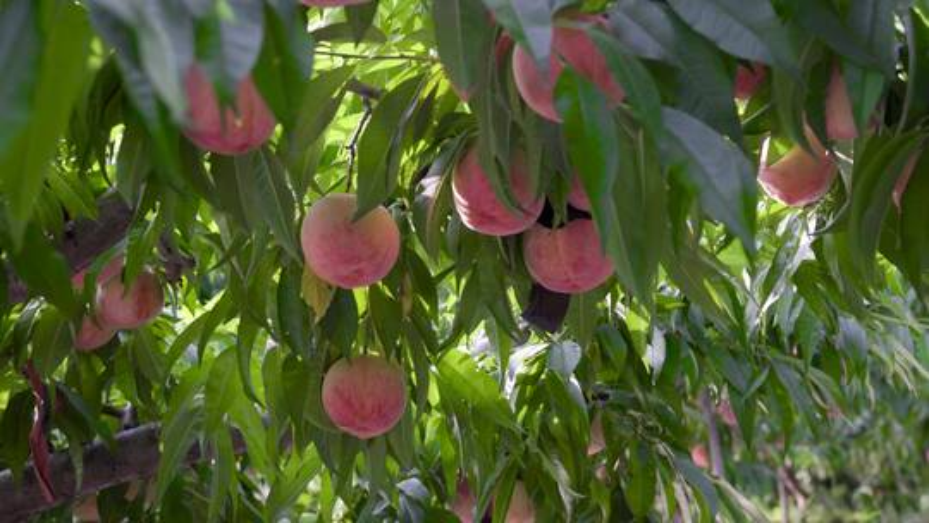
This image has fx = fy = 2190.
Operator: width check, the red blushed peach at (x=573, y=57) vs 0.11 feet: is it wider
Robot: Yes.
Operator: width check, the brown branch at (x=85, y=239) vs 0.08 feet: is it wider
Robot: Yes.
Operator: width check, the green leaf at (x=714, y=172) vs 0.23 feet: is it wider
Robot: No.
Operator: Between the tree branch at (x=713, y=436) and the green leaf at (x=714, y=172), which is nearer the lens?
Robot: The green leaf.
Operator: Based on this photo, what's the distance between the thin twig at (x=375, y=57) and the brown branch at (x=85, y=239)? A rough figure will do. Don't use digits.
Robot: Two feet.
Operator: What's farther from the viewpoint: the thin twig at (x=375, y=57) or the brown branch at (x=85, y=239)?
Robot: The brown branch.
